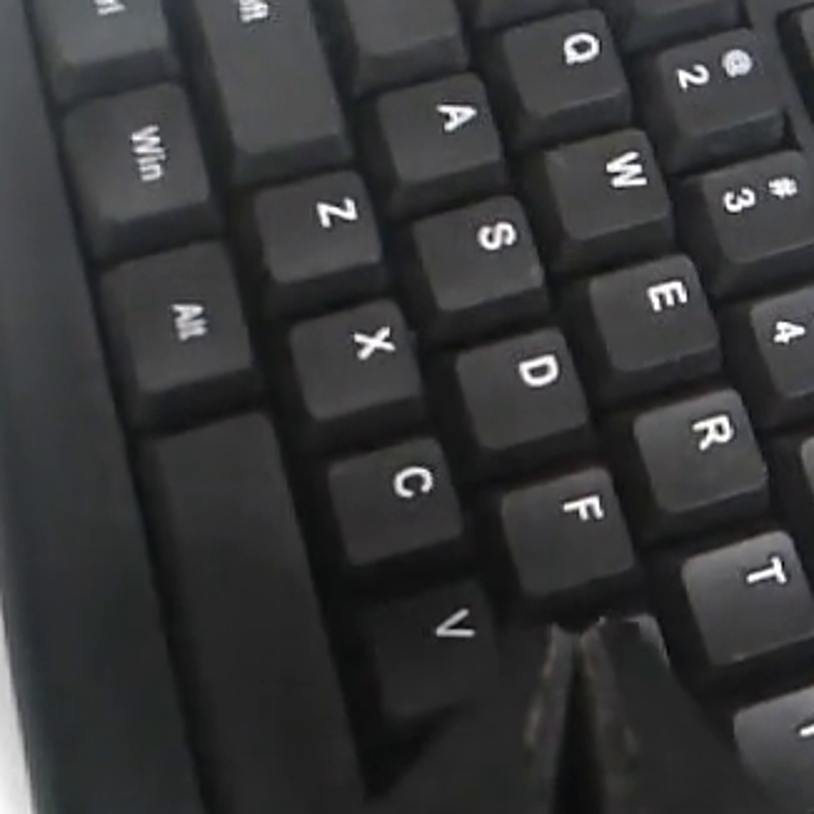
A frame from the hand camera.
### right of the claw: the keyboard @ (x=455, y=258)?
no

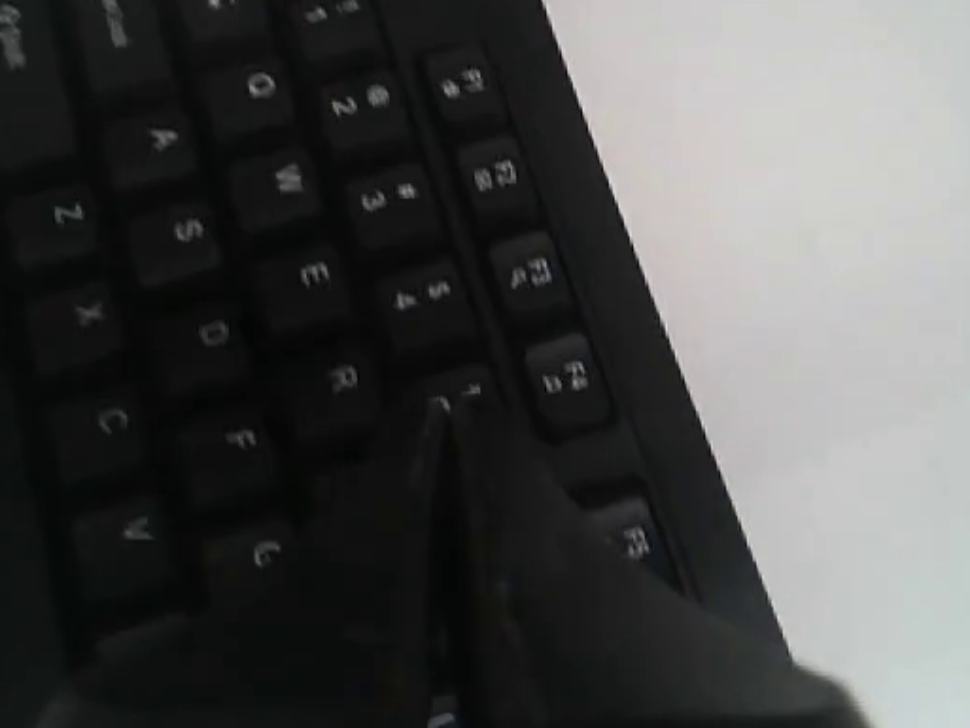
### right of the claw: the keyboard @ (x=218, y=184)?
no

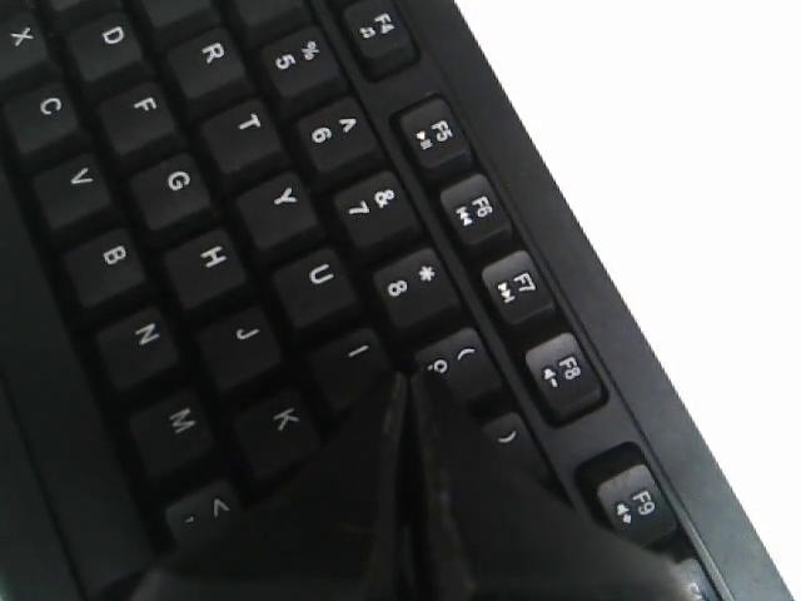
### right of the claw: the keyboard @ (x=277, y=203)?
no

